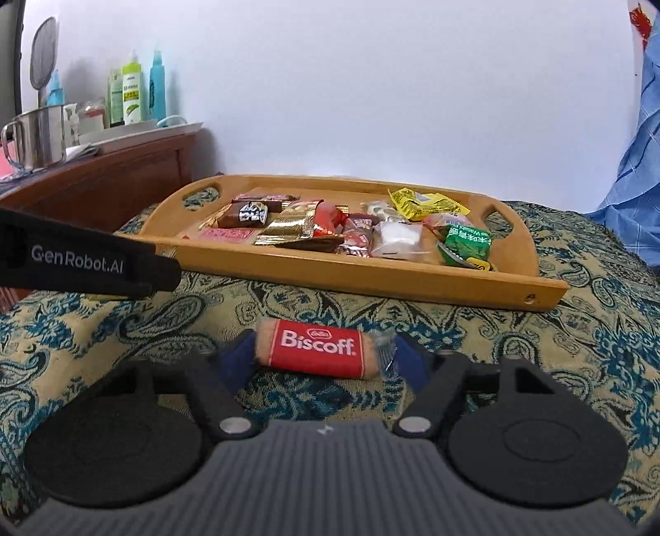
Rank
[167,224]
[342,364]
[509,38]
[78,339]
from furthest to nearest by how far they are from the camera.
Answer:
[509,38] > [167,224] > [78,339] > [342,364]

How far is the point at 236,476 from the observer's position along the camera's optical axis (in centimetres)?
4.1

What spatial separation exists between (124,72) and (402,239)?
2.195 ft

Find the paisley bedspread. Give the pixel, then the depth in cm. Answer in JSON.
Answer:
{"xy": [536, 330], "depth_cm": 17.0}

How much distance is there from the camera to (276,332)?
0.451 ft

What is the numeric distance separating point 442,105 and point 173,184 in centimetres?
55.2

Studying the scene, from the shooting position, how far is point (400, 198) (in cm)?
33.7

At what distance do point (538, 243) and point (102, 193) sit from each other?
595 mm

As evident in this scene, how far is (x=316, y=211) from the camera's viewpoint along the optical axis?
0.230 m

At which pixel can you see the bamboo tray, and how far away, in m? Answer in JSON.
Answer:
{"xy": [371, 274], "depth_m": 0.199}

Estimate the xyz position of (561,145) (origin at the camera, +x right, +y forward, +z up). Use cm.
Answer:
(50.0, 47.8, 24.8)

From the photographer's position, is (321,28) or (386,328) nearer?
(386,328)

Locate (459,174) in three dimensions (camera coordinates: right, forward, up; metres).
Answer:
(0.270, 0.568, 0.179)

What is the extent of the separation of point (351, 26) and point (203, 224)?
1.611 ft

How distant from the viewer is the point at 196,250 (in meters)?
0.220

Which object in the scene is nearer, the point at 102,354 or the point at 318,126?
the point at 102,354

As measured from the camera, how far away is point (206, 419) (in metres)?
0.058

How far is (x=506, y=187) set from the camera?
21.76 inches

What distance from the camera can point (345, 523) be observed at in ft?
0.107
